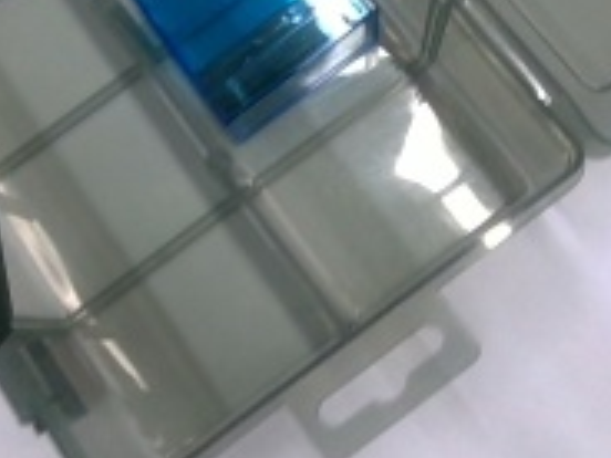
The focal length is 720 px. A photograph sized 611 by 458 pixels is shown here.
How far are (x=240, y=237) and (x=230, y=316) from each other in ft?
0.071

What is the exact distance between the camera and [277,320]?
194 mm

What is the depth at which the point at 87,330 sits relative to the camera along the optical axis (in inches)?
7.78

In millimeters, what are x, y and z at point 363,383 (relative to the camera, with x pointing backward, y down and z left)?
(-192, 41, -15)

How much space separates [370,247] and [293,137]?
0.122ft

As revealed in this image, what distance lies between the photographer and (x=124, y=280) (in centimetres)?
19.9

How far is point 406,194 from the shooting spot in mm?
196

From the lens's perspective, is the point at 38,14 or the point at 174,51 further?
the point at 38,14

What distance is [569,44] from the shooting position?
0.196m

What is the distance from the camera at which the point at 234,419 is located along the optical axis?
0.605 feet

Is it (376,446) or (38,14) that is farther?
(38,14)

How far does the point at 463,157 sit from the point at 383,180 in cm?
2.3

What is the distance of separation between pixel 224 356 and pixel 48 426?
0.048 metres

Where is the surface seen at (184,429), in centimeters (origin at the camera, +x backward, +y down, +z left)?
(-19.2, 5.2, 3.2)

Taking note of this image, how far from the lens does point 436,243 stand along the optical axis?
7.61 inches

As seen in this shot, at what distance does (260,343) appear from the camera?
19.3 cm

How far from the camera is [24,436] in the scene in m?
0.197

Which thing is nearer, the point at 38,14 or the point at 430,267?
the point at 430,267

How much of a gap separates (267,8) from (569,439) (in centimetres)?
13.5

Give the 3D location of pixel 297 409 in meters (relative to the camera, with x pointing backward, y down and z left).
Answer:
(-0.193, 0.048, 0.002)

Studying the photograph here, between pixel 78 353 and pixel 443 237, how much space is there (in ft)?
0.338
